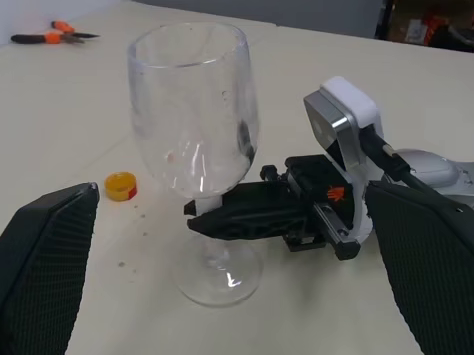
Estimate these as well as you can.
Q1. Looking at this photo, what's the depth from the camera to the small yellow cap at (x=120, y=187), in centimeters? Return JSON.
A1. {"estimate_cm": 36.0}

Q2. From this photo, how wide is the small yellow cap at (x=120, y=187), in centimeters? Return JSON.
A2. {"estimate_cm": 2.9}

